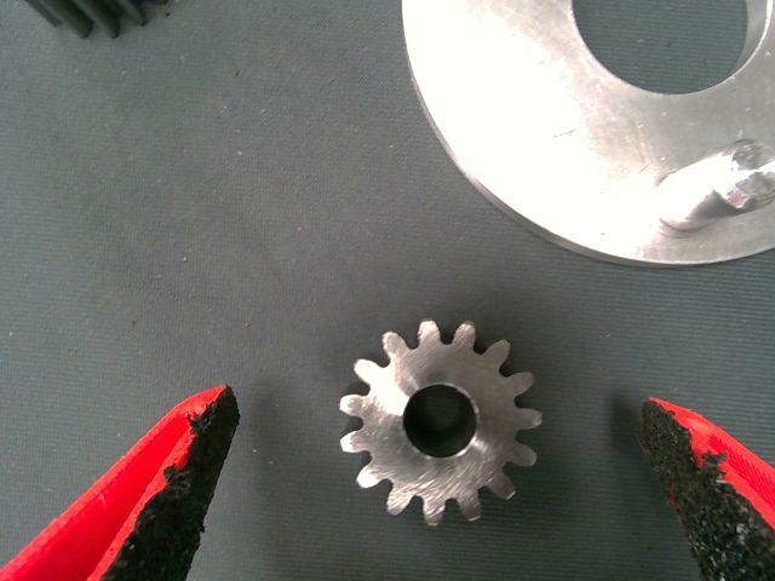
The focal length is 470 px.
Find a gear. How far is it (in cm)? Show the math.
Position in the image: (437, 477)
Edge pixels: (438, 327), (443, 510)
Size in pixels = √((443 − 438)² + (510 − 327)²) = 183 px
True size ≈ 3.6 cm
Distance = focal length × true size / size in pixels = 470 × 3.6 / 183 = 9.2 cm
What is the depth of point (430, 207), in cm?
12.1
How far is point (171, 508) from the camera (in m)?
0.07
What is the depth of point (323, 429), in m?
0.12
